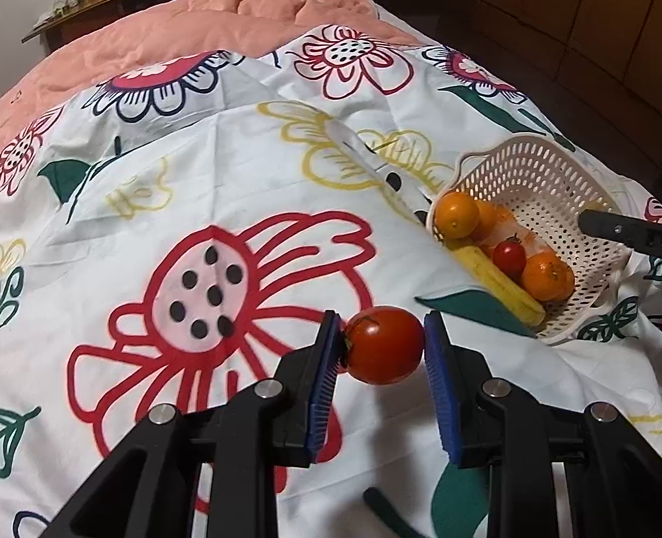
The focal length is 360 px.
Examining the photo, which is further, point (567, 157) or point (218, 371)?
point (567, 157)

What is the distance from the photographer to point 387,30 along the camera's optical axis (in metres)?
0.696

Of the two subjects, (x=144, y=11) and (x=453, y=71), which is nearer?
(x=453, y=71)

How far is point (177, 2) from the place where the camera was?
0.836m

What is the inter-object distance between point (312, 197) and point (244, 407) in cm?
17.3

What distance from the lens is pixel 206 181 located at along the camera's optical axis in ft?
0.822

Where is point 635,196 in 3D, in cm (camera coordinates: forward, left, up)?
(37.0, -43.7, 9.5)

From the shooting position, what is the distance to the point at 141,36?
0.610 m

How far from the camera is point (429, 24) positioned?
2.494 metres

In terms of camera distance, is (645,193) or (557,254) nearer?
(557,254)

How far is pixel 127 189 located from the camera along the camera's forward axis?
0.802 feet

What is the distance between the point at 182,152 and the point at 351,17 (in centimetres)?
71.8

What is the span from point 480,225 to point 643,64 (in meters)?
1.625

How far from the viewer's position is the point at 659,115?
96.1 centimetres

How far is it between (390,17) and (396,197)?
104.0 cm

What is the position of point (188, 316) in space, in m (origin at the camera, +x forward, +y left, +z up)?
(0.196, 0.084, -0.029)

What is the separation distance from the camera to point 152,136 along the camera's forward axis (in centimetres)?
35.4
